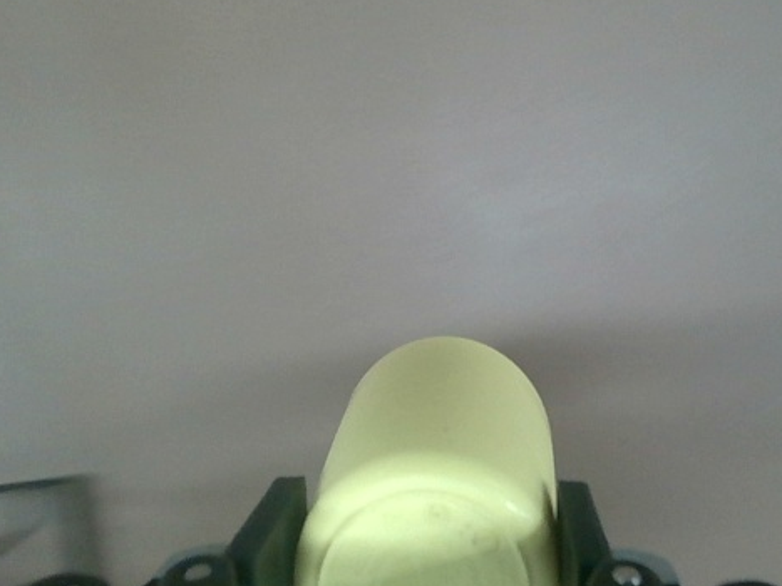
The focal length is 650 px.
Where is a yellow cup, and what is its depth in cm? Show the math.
Position in the image: (427, 548)
Opposite edges: (313, 506), (555, 506)
Size in pixels = 555 - 313 = 242 px
Physical size ≈ 5.2 cm
Distance from the camera = focal length · physical size / size in pixels = 650 · 5.2 / 242 = 14.0 cm
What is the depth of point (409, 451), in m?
0.138
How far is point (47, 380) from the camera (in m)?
0.371
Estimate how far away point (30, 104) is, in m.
0.370
